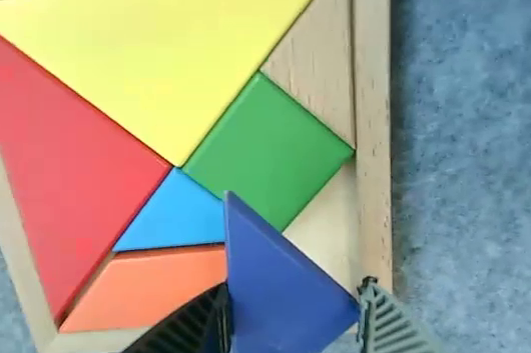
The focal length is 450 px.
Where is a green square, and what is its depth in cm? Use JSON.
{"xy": [270, 151], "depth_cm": 12.8}
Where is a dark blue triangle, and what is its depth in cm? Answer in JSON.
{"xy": [280, 315], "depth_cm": 12.5}
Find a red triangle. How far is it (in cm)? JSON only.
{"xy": [47, 176], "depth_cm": 13.4}
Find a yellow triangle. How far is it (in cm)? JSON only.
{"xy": [158, 57], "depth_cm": 11.8}
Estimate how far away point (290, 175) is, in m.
0.131
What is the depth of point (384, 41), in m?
0.116
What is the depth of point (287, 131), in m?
0.126
